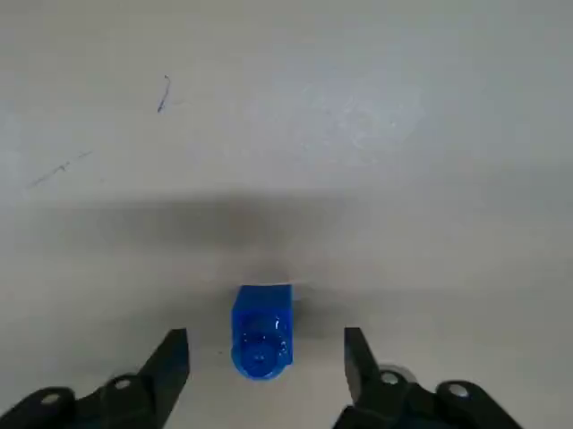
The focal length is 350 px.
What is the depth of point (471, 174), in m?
0.197
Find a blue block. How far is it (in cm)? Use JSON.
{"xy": [261, 352], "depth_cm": 15.2}
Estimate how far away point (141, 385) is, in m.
0.102
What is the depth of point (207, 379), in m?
0.213
